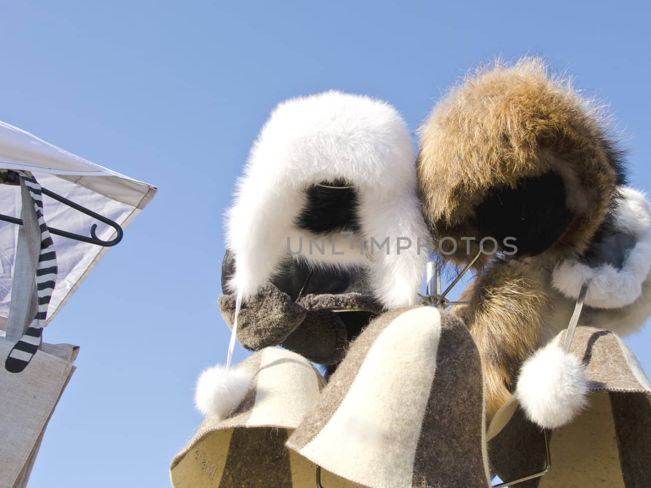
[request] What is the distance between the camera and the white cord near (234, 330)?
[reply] 1.47 m.
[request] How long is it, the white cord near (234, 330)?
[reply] Somewhere around 0.12 m.
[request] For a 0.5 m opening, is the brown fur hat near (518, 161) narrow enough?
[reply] Yes
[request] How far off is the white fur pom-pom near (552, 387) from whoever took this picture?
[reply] I'd say 1.28 m.
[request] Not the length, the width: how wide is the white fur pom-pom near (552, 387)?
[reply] roughly 0.09 m
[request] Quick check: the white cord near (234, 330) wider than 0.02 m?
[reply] No
